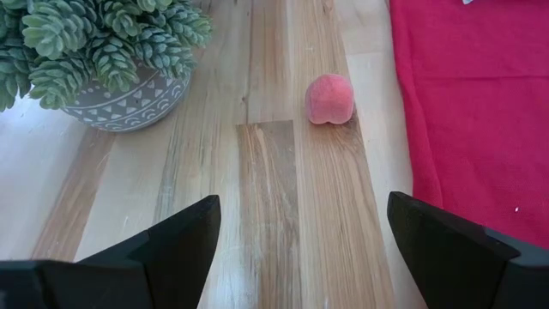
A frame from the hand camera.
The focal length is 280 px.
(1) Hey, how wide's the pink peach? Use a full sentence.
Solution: Width-wise, the pink peach comes in at 1.2 inches.
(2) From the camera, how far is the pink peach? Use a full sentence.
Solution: Judging by eye, the pink peach is 6.7 inches from the camera.
